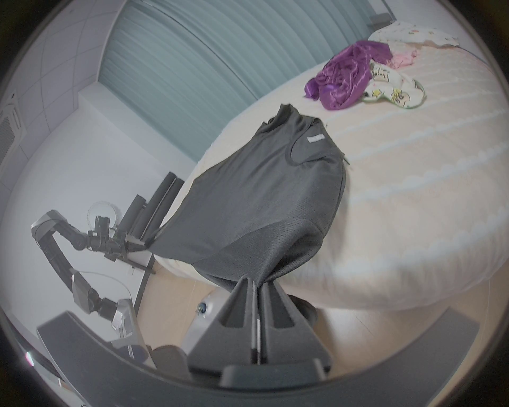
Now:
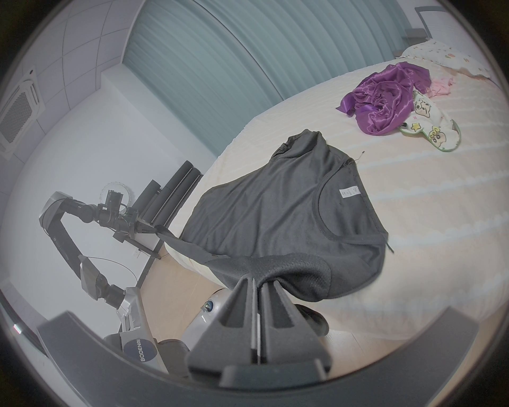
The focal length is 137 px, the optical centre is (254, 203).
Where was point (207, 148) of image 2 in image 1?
[189, 157]
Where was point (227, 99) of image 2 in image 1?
[203, 106]
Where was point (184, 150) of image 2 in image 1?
[166, 162]
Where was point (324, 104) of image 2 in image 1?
[293, 94]
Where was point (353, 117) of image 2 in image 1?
[318, 100]
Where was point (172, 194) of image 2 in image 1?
[158, 207]
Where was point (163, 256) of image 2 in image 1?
[157, 270]
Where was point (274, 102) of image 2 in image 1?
[249, 103]
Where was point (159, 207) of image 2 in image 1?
[147, 222]
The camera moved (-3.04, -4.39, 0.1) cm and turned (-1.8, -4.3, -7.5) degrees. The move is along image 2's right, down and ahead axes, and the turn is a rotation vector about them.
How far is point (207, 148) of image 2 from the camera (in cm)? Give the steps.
In image 1: (189, 157)
Lens distortion: too large to triangulate
Estimated depth ≈ 242.2 cm
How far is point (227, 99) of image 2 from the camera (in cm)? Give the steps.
In image 1: (203, 106)
Lens distortion: too large to triangulate
Estimated depth ≈ 156.0 cm
